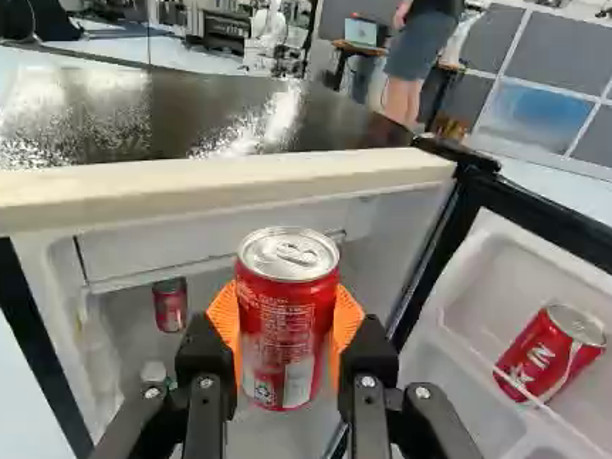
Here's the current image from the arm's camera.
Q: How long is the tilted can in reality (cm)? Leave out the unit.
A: 10.7
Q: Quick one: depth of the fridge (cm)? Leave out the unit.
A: 26.5
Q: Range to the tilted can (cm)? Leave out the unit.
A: 30.9
